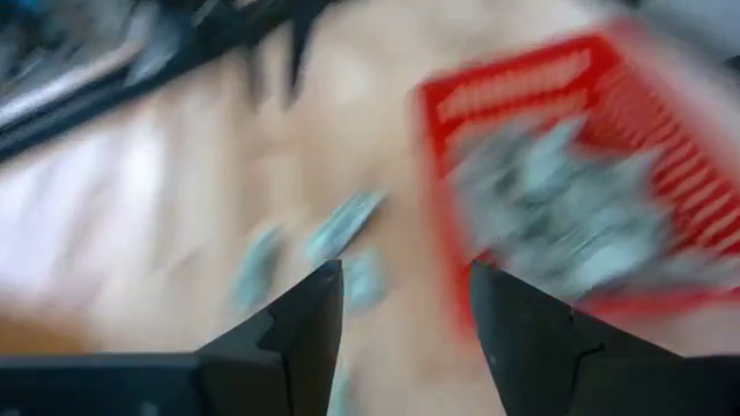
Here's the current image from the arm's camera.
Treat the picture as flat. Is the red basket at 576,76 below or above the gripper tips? In the picture, the red basket at 576,76 is above the gripper tips.
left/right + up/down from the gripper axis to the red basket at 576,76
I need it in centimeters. Go 10.7 centimeters to the right and 5.5 centimeters up.
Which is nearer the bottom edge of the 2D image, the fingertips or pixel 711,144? The fingertips are nearer the bottom of the 2D image than pixel 711,144.
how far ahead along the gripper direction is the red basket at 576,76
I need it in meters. Approx. 0.133 meters.
